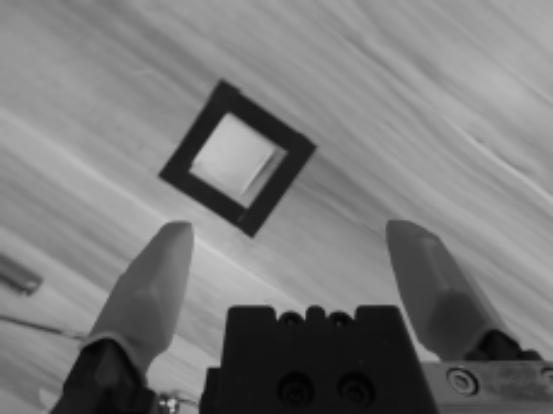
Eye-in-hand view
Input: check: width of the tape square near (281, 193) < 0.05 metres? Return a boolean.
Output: False
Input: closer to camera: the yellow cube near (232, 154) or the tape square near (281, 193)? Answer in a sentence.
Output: It looks like the yellow cube is nearer.
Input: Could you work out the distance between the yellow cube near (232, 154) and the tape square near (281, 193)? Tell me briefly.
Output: Approximately 0.092 metres.
